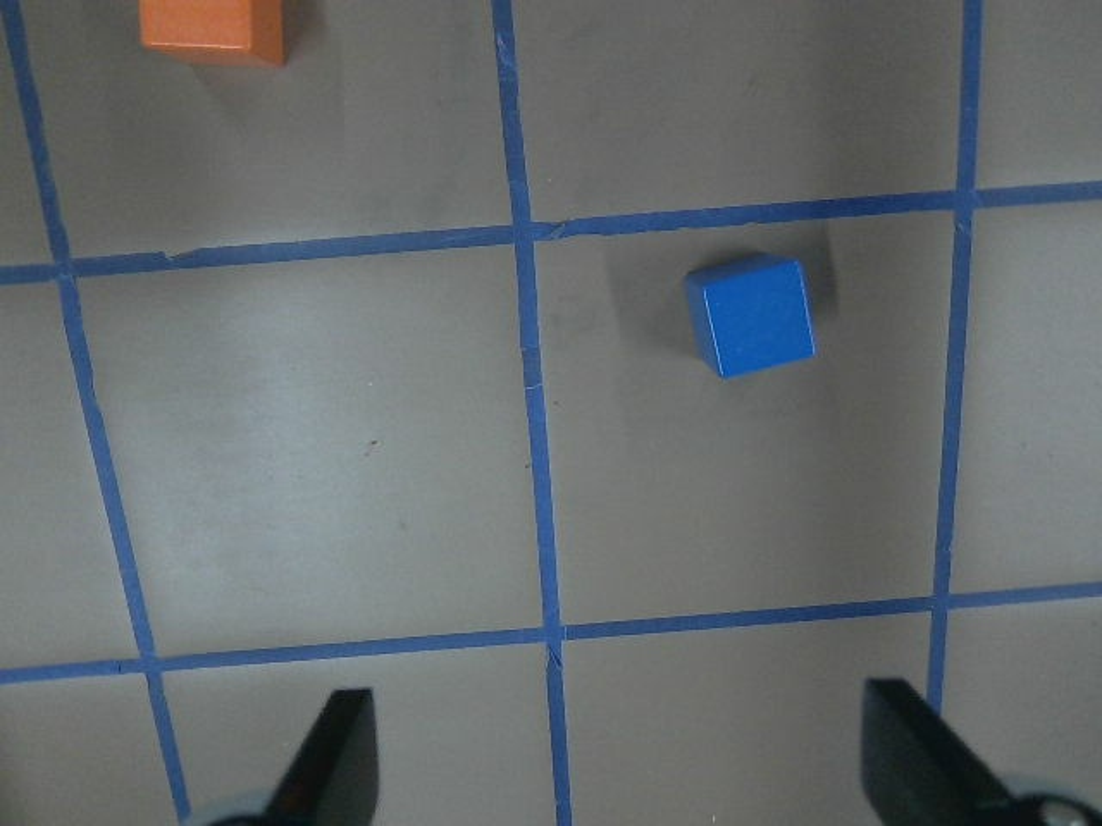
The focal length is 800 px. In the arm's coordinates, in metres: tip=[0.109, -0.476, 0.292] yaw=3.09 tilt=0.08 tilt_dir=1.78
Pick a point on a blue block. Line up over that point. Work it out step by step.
Blue block: at (751, 317)
Where the gripper would land: (565, 415)
Error right in the image: about 0.091 m
Error up in the image: about 0.058 m
Image right, in the arm's axes = (cos(yaw), sin(yaw)) = (cos(3.09), sin(3.09)) = (-0.999, 0.052)
Image up, in the arm's axes = (-sin(yaw), cos(yaw)) = (-0.052, -0.999)
Move = error right * image right + error up * image up = 0.091 * (-0.999, 0.052) + 0.058 * (-0.052, -0.999) = (-0.094, -0.053) m
New position = tip + move = (0.109, -0.476) + (-0.094, -0.053) = (0.015, -0.529) m
Length of the move = sqrt((-0.094)^2 + (-0.053)^2) = 0.108 m
Lined up to begin with (within 0.02 m)? 0.108 >= 0.02, so no
